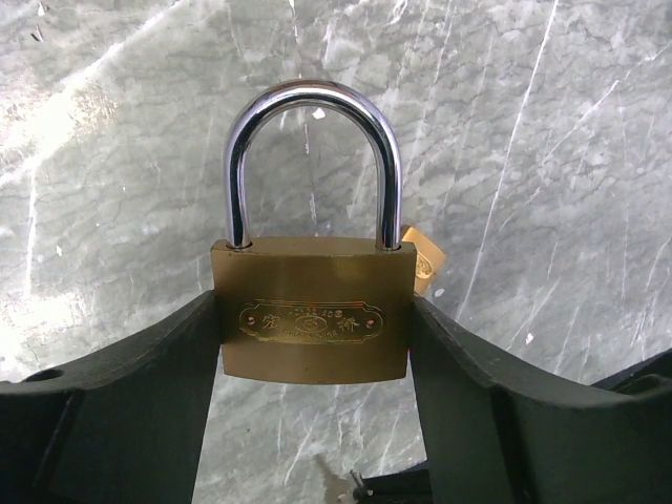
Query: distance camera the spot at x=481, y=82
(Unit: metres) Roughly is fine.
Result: Around 0.26 metres.
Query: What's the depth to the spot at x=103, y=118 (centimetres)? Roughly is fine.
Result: Looks like 18 centimetres.
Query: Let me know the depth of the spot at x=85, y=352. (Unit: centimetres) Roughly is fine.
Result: About 20 centimetres.
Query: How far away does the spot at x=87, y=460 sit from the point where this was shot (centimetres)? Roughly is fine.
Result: The spot at x=87, y=460 sits about 7 centimetres away.
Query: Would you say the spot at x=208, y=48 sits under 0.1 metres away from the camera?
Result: nope
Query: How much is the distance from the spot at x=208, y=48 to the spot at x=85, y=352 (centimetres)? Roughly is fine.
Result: roughly 16 centimetres
